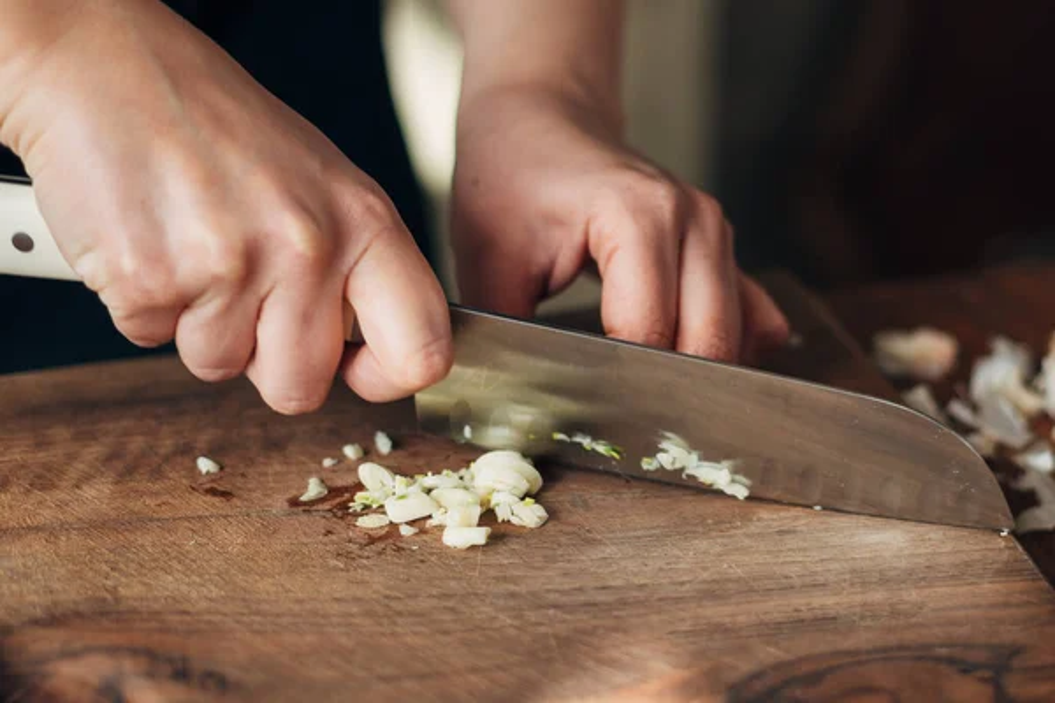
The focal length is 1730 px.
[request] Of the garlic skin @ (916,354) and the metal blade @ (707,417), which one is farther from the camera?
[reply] The garlic skin.
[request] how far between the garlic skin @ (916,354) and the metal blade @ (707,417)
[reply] 14.2 cm.
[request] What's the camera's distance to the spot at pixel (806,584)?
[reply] 45.4 cm.
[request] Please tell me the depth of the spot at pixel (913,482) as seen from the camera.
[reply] 47.5 cm.
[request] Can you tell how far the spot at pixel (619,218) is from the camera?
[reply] 50.5 cm.
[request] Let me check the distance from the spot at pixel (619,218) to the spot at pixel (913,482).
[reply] 11.2 cm.
